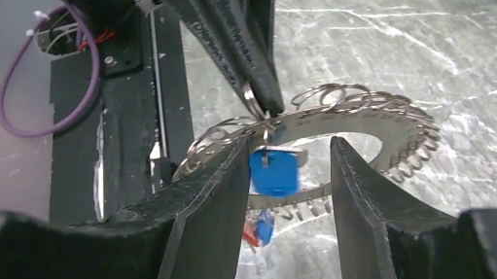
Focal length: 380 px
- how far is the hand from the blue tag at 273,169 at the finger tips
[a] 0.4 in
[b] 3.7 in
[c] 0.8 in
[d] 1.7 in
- c
